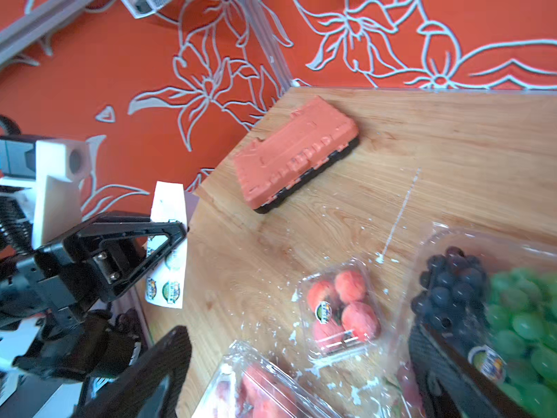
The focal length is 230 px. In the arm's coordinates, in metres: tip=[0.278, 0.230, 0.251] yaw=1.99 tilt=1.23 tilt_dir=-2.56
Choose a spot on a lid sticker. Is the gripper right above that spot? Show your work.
Lid sticker: pixel (487, 362)
Where the gripper would land: (393, 395)
Gap right in the image ≈ 0.084 m
Gap up in the image ≈ 0.009 m
Image right, in the arm's axes = (cos(yaw), sin(yaw)) = (cos(1.99), sin(1.99)) = (-0.407, 0.913)
Image up, in the arm's axes = (-sin(yaw), cos(yaw)) = (-0.913, -0.407)
Move = gap right * image right + gap up * image up = 0.084 * (-0.407, 0.913) + 0.009 * (-0.913, -0.407) = (-0.042, 0.073) m
New position = tip + move = (0.278, 0.230) + (-0.042, 0.073) = (0.236, 0.303) m
Distance to move = sqrt((-0.042)^2 + 0.073^2) = 0.084 m
Lined up (within 0.02 m)? 0.084 >= 0.02, so no
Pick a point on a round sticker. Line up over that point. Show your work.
Round sticker: pixel (323, 312)
Where the gripper would land: (393, 395)
Gap right in the image ≈ -0.060 m
Gap up in the image ≈ 0.076 m
Image right, in the arm's axes = (cos(yaw), sin(yaw)) = (cos(1.99), sin(1.99)) = (-0.407, 0.913)
Image up, in the arm's axes = (-sin(yaw), cos(yaw)) = (-0.913, -0.407)
Move = gap right * image right + gap up * image up = -0.060 * (-0.407, 0.913) + 0.076 * (-0.913, -0.407) = (-0.045, -0.086) m
New position = tip + move = (0.278, 0.230) + (-0.045, -0.086) = (0.233, 0.144) m
Distance to move = sqrt((-0.045)^2 + (-0.086)^2) = 0.097 m
Lined up before the move (within 0.02 m)? 0.097 >= 0.02, so no
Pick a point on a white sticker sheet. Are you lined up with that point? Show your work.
White sticker sheet: pixel (167, 207)
Where the gripper would land: (393, 395)
Gap right in the image ≈ -0.154 m
Gap up in the image ≈ 0.129 m
Image right, in the arm's axes = (cos(yaw), sin(yaw)) = (cos(1.99), sin(1.99)) = (-0.407, 0.913)
Image up, in the arm's axes = (-sin(yaw), cos(yaw)) = (-0.913, -0.407)
Move = gap right * image right + gap up * image up = -0.154 * (-0.407, 0.913) + 0.129 * (-0.913, -0.407) = (-0.055, -0.193) m
New position = tip + move = (0.278, 0.230) + (-0.055, -0.193) = (0.223, 0.037) m
Distance to move = sqrt((-0.055)^2 + (-0.193)^2) = 0.201 m
Lined up (within 0.02 m)? 0.201 >= 0.02, so no
